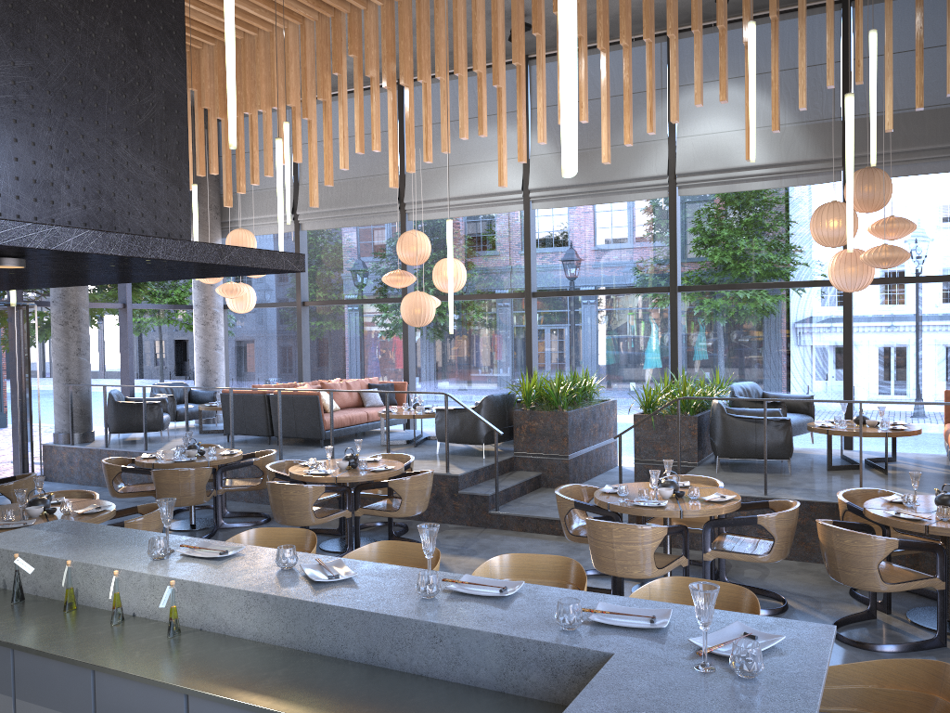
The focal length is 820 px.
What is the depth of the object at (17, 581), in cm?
348.3
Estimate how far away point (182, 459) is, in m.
8.434
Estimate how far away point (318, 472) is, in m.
7.545
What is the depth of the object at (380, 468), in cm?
767.3
